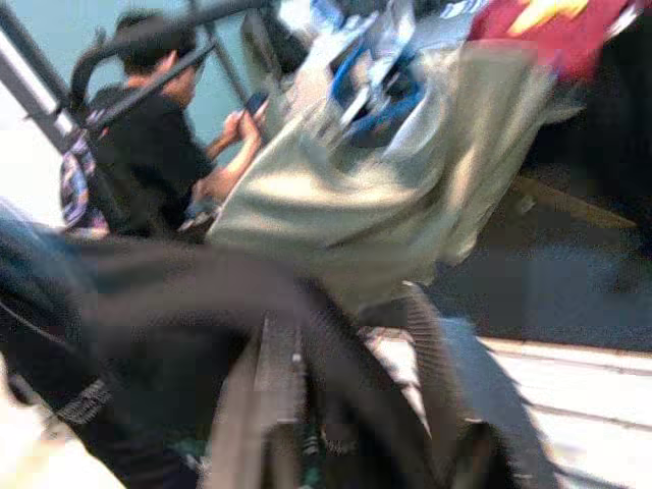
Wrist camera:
For my depth test, please say which of pixel [213, 457] and pixel [216, 318] is the farther object. pixel [216, 318]
For my depth test, please say which of pixel [263, 383] and pixel [329, 350] is the farther object. pixel [329, 350]
For my depth test, please say which of pixel [320, 320] and pixel [215, 453] is the farther object. pixel [320, 320]
Find the distance between pixel [291, 379] and the camera. No need to be exact. about 7 centimetres
